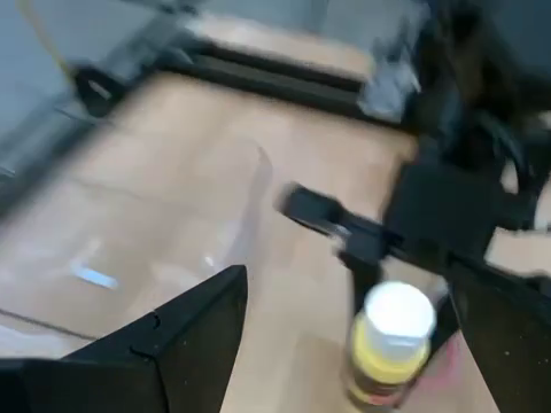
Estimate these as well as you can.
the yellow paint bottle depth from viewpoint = 6.3 inches
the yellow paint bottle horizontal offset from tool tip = 1.0 inches right
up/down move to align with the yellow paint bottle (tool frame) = 1.8 inches down
